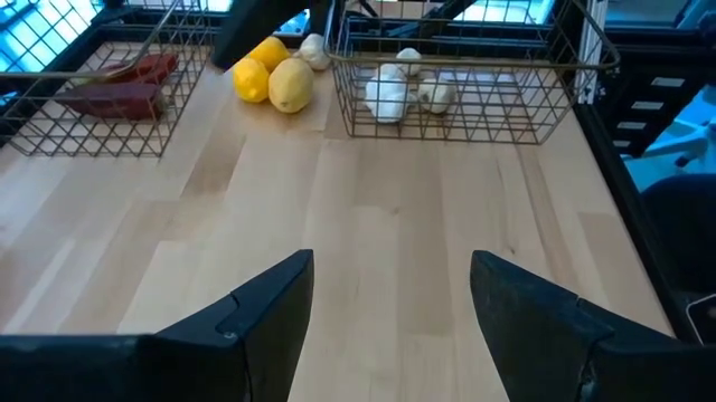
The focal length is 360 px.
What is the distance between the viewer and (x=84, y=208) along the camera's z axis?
1.234ft

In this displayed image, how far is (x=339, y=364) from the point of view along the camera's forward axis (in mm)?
284

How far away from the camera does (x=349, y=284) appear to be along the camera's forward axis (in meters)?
0.325

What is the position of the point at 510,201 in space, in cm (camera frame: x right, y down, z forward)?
(15.9, -0.3, 38.3)

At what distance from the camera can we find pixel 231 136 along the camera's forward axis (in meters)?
0.442

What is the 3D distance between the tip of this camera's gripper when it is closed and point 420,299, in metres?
0.221

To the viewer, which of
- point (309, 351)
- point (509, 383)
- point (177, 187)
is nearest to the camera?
point (509, 383)

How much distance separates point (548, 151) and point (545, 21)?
276mm

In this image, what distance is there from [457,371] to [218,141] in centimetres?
35.7

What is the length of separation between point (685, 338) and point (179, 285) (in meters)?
0.430

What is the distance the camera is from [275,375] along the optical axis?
0.074 m

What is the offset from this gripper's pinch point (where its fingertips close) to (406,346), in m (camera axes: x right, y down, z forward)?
(0.027, 0.096, 0.183)

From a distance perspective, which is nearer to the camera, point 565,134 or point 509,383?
point 509,383

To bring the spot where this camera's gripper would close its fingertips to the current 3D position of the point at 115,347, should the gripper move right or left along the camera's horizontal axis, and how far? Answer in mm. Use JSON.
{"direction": "left", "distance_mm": 34}

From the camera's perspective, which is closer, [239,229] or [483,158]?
[239,229]

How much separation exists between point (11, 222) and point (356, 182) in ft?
1.159

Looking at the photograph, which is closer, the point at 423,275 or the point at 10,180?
the point at 423,275

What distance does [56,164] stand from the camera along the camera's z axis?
413 millimetres

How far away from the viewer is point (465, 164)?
0.414 metres

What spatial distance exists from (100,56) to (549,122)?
25.76 inches

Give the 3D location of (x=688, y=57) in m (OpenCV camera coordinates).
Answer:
(0.479, -0.215, 0.525)

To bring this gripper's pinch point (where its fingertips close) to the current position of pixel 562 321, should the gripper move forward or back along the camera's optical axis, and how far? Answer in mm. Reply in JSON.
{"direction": "back", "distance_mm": 44}

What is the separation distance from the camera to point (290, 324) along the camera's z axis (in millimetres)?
82

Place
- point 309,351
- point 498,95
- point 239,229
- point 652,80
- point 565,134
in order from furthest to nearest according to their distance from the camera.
point 652,80 → point 498,95 → point 565,134 → point 239,229 → point 309,351

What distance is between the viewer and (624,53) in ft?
1.725

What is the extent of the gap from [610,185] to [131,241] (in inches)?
19.84

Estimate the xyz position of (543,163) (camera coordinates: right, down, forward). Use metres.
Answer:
(0.210, -0.047, 0.416)
